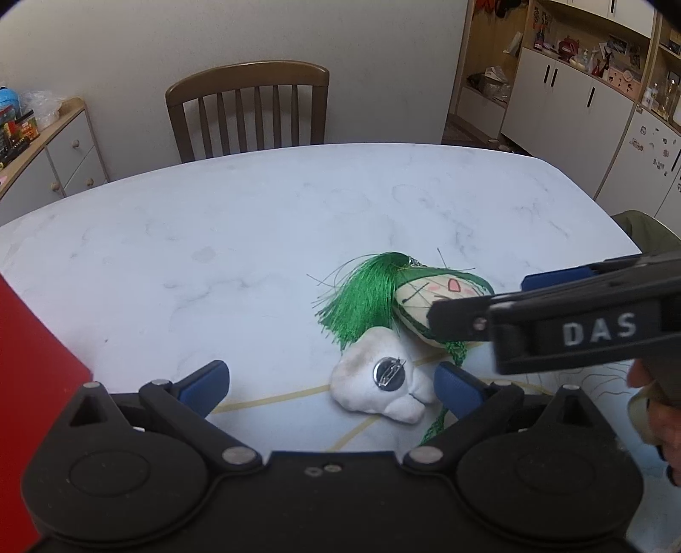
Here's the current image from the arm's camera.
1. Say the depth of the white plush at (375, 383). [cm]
It's about 14.3 cm away.
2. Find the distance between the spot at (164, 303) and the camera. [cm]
19.3 cm, roughly.
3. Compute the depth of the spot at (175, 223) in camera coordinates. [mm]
The camera is 246 mm from the spot at (175, 223).
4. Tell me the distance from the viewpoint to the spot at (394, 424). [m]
Roughly 0.150 m from the viewpoint.
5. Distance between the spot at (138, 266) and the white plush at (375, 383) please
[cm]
~19.7 cm
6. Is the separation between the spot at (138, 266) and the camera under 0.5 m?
yes
